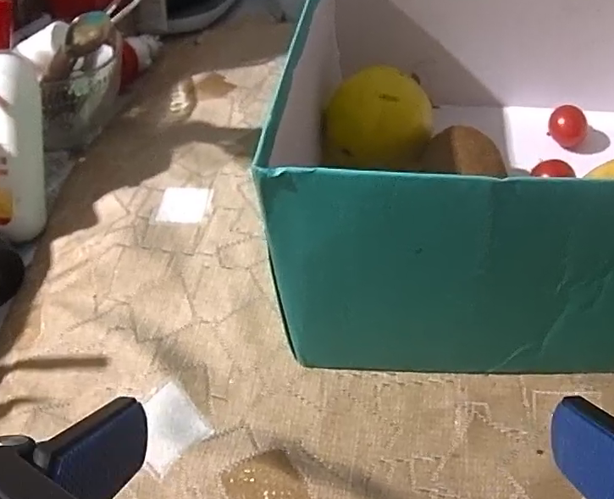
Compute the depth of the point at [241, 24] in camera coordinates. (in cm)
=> Around 53 cm.
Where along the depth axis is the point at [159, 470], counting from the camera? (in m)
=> Around 0.25 m.
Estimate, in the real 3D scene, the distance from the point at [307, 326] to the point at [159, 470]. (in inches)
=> Around 3 in.
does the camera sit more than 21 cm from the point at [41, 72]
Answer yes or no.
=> Yes.
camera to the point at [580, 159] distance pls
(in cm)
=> Around 35 cm.
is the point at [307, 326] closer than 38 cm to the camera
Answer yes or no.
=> Yes.
